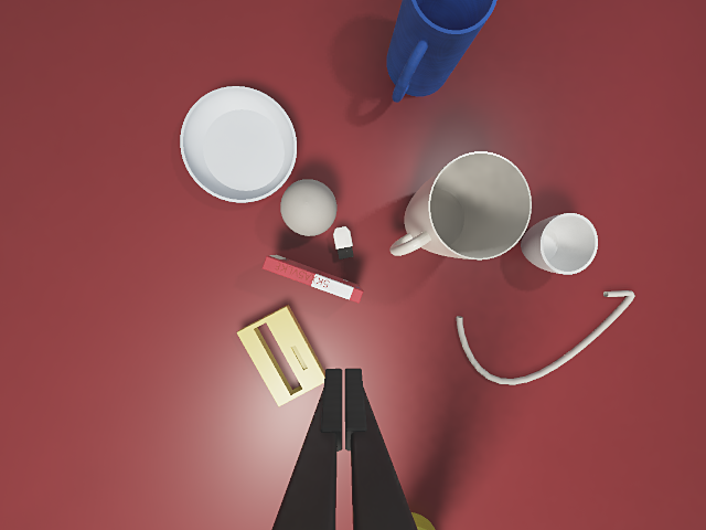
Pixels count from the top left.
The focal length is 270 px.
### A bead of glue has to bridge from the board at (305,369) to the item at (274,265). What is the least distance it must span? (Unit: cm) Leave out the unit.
3.6

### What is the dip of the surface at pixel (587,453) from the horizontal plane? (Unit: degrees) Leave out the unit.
0

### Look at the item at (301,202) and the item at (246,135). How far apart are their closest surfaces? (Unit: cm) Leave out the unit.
1.1

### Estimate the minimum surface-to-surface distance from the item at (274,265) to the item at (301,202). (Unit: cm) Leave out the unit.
3.0

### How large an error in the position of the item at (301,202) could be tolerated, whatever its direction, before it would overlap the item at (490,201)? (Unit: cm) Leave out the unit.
6.3

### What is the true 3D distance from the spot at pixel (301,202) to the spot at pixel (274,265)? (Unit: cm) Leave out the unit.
6.5

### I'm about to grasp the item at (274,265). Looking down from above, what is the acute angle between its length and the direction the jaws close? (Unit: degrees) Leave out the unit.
21

